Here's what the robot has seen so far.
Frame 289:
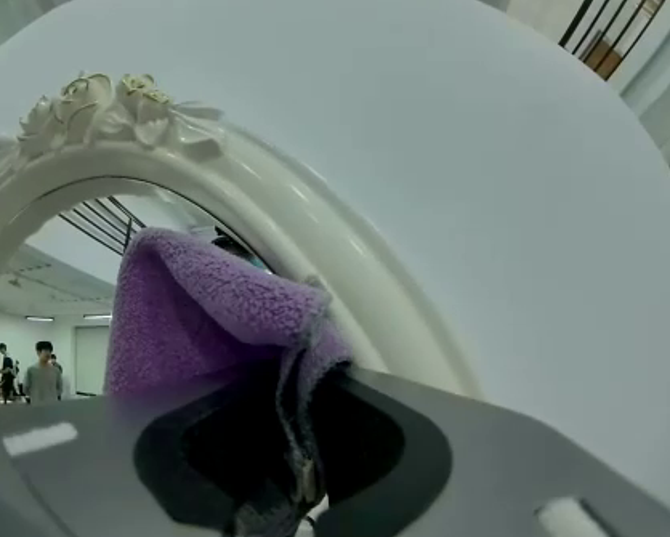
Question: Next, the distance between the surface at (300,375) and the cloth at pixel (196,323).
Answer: Around 48 mm

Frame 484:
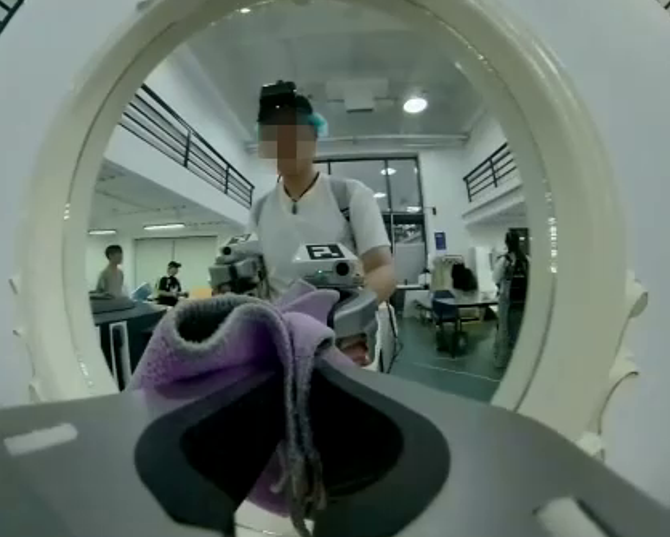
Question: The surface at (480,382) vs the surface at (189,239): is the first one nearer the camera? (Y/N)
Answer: Y

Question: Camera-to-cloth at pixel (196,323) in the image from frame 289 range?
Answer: Around 91 mm

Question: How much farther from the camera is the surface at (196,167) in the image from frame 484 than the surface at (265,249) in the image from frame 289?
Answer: 3480 mm

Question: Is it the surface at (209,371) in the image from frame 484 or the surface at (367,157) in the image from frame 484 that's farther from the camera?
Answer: The surface at (367,157) in the image from frame 484

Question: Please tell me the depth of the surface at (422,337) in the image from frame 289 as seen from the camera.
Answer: Around 99 mm

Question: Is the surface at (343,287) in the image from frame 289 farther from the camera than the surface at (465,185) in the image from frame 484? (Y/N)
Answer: N

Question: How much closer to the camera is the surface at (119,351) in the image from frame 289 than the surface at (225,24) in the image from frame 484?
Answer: 2433 mm

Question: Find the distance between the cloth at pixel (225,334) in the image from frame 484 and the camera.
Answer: Around 82 mm

